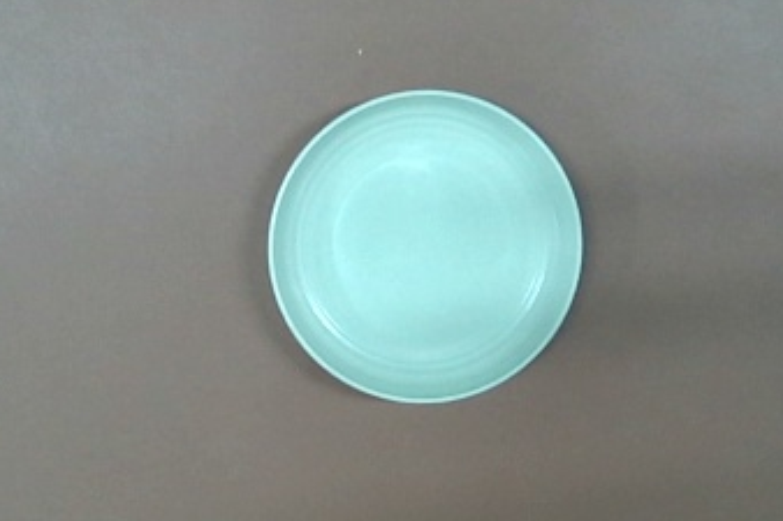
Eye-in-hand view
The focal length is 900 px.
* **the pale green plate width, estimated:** 18cm.
